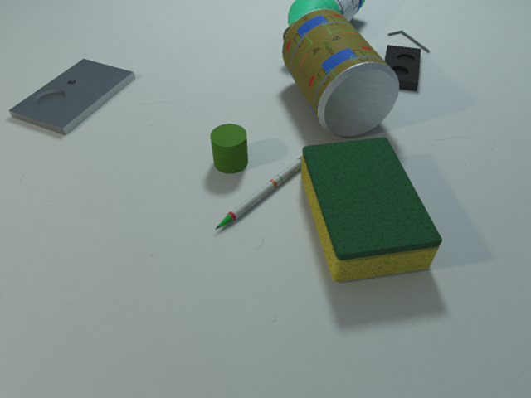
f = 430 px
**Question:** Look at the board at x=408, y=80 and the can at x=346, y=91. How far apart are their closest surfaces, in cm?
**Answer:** 2.9

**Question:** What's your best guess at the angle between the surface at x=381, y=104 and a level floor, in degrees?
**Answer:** 90

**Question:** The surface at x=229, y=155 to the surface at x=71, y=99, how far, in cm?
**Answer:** 19.0

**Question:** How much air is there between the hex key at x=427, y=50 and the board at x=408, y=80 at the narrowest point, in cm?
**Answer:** 1.3

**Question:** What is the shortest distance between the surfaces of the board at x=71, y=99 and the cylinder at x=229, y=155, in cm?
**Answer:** 14.2

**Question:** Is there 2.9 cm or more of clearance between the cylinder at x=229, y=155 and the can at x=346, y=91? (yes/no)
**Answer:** yes

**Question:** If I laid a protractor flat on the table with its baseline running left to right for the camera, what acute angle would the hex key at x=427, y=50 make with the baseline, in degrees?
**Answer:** 67

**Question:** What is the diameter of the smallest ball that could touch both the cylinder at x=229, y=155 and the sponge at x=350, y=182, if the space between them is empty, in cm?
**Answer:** 4.8

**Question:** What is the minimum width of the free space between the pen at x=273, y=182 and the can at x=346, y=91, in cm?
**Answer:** 1.8

